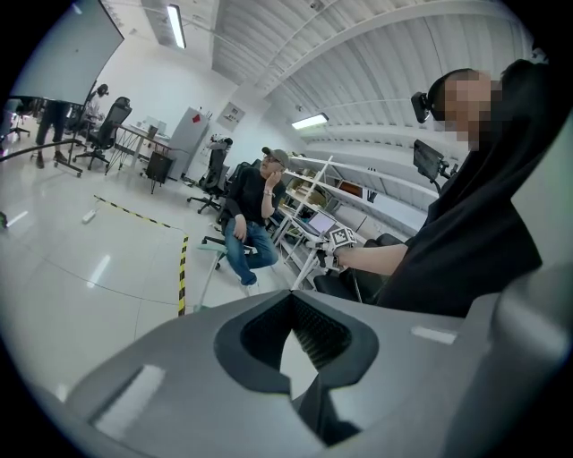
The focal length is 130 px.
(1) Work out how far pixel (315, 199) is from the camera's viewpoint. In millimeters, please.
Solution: 2597
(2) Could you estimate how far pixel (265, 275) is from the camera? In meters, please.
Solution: 1.633
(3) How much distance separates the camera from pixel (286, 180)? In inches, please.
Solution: 97.7
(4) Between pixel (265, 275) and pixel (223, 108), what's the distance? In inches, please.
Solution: 144.5
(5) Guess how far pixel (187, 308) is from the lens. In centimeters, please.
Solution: 72.5
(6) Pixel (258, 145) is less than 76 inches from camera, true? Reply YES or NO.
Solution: NO
